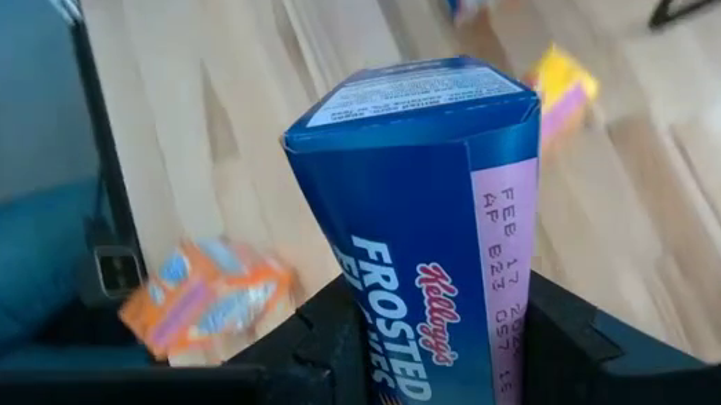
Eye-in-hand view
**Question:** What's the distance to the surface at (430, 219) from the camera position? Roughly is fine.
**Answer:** 0.07 m.

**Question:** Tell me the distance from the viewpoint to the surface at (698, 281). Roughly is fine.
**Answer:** 0.32 m.

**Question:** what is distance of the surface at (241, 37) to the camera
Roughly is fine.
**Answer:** 0.47 m.

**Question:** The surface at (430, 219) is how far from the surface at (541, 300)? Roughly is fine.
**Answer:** 0.03 m.

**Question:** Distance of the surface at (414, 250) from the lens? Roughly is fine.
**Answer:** 0.07 m.

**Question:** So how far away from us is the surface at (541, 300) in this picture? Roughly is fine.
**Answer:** 0.08 m.

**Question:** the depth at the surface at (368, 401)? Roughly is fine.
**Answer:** 0.09 m.

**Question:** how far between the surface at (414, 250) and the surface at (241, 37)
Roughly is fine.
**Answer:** 0.46 m.

